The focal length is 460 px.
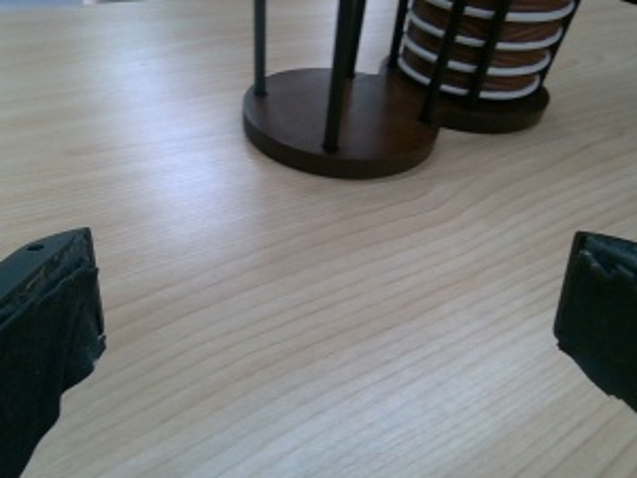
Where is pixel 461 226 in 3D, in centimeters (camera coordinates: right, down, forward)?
(6.2, -0.6, 20.7)

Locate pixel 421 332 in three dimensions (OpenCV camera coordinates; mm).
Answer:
(34, 32, 160)

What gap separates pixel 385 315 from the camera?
163 millimetres

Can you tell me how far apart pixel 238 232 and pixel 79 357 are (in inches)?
4.38

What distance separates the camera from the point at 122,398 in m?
0.13

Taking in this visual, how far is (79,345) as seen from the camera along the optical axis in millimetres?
78

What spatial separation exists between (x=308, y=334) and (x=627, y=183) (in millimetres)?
199

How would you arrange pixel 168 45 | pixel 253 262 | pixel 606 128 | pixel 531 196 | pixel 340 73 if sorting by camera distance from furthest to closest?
pixel 168 45 > pixel 606 128 > pixel 531 196 > pixel 340 73 > pixel 253 262

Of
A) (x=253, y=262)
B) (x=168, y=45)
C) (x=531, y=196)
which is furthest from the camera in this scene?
(x=168, y=45)

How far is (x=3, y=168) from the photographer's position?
7.91 inches

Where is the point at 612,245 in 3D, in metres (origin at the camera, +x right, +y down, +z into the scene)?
(0.049, 0.001, 0.081)

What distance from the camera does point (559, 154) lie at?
0.27m

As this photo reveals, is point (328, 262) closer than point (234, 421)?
No

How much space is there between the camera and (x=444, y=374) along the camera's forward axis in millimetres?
148

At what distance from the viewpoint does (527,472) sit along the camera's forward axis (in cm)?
12.8

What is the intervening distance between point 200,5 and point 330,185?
0.972 ft

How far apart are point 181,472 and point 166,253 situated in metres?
0.08

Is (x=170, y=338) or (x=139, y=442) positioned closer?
(x=139, y=442)

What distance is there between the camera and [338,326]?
157 mm

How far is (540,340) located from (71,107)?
0.843 ft

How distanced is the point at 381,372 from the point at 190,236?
3.54 inches

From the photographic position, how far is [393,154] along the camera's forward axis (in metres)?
0.23

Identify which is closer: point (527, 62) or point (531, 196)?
point (531, 196)
